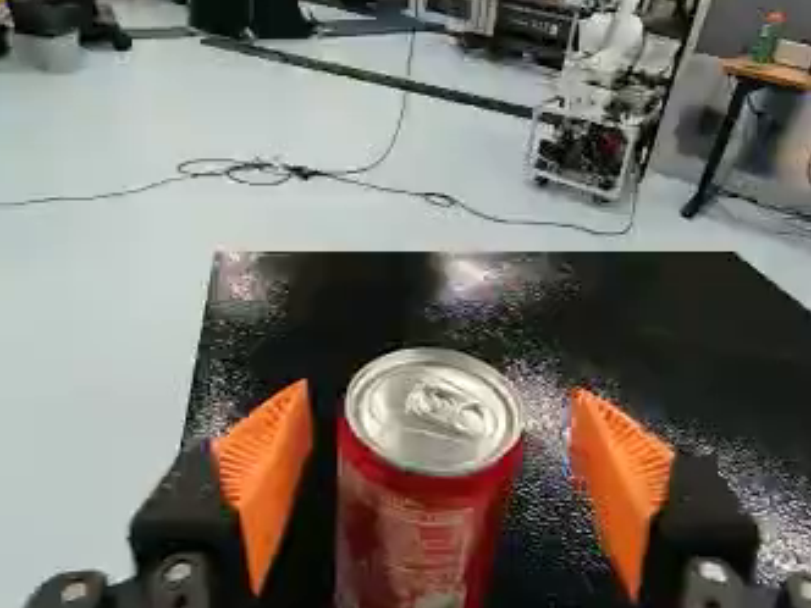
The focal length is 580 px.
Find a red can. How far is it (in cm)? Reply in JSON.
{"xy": [428, 535], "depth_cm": 20.5}
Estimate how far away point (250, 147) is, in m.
2.855
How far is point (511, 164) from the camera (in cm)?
321.5
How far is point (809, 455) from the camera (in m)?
0.342
